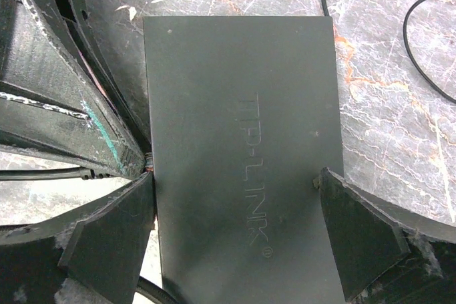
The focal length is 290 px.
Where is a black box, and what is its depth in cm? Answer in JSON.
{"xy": [245, 120], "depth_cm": 14.9}
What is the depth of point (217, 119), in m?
0.147
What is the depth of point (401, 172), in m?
0.184
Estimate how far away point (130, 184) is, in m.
0.121
